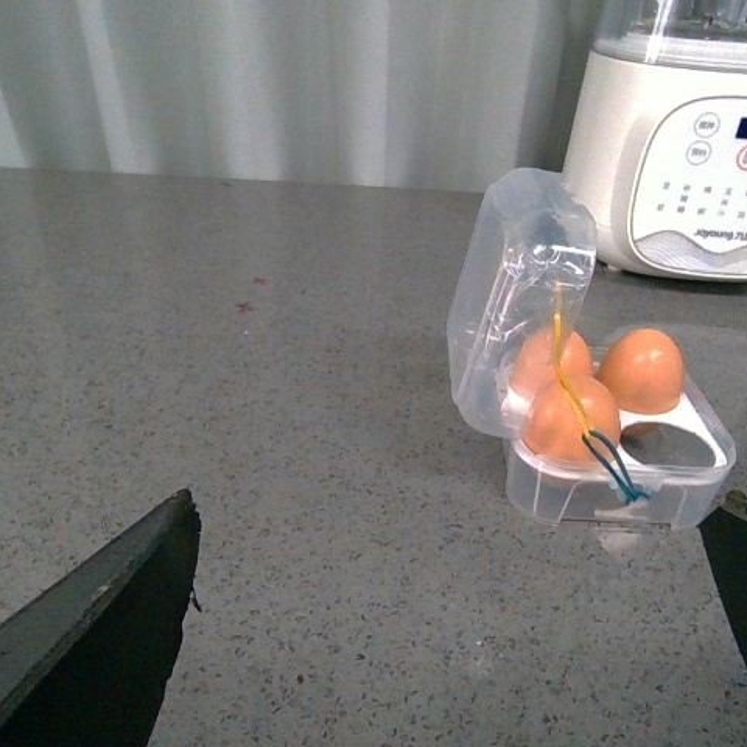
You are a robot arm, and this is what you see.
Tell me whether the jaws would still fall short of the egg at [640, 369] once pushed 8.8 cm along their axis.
Yes

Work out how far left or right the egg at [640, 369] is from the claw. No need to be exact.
11 cm to the right

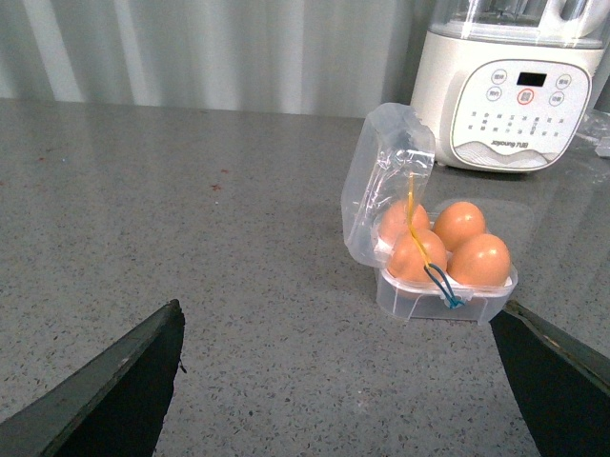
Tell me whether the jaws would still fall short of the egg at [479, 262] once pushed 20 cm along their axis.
No

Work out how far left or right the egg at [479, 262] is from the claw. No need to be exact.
11 cm to the right

